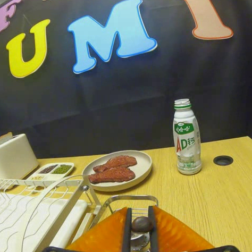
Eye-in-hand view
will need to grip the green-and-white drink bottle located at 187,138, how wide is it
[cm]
Edge to edge, the green-and-white drink bottle located at 187,138 spans 5.9cm.
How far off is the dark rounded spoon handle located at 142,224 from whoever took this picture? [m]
The dark rounded spoon handle located at 142,224 sits 0.106m from the camera.
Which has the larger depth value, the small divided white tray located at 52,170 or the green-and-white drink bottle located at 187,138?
Comparing the small divided white tray located at 52,170 with the green-and-white drink bottle located at 187,138, the object at greater depth is the small divided white tray.
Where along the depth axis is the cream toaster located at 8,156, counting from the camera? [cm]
The cream toaster located at 8,156 appears at a camera distance of 48.1cm.
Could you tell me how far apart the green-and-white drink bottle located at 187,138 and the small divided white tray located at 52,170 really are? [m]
The segment joining the green-and-white drink bottle located at 187,138 and the small divided white tray located at 52,170 has a length of 0.454m.
